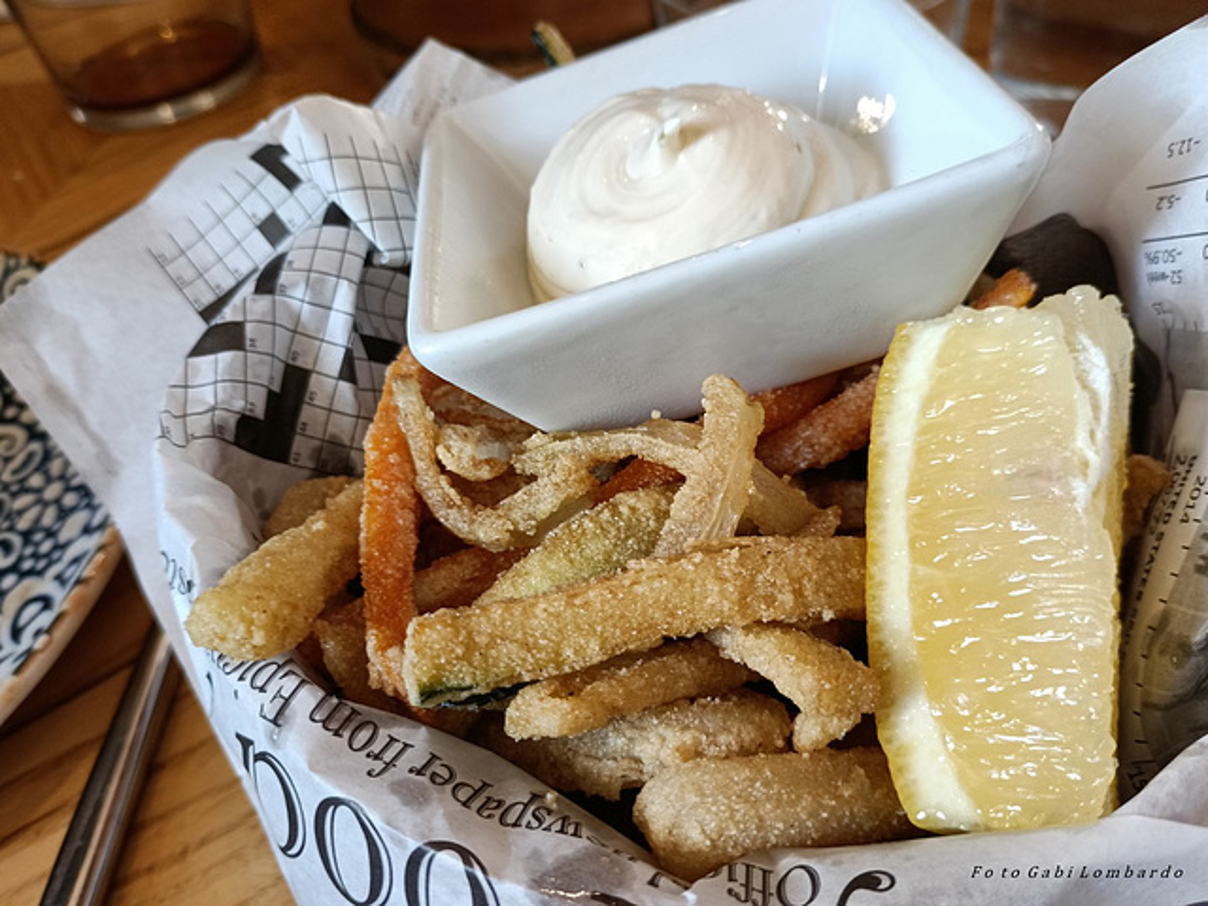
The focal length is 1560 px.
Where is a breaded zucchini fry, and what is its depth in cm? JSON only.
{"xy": [633, 612], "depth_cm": 19.7}
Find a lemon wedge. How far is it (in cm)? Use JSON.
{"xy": [999, 563], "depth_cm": 20.0}
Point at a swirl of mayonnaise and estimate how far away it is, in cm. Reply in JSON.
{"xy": [680, 184], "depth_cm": 23.6}
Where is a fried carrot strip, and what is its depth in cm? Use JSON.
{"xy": [387, 535], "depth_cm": 22.2}
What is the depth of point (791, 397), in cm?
24.3
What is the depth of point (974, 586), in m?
0.200
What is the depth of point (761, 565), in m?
0.199
